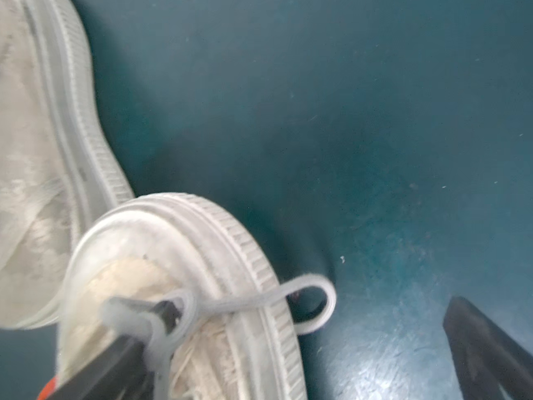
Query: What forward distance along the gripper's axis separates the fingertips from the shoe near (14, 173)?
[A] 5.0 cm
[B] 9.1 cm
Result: A
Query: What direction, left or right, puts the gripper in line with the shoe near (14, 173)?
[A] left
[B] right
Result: A
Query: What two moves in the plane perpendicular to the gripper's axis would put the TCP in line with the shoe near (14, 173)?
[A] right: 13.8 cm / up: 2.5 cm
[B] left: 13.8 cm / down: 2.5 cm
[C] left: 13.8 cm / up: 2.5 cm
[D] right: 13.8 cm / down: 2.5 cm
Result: C
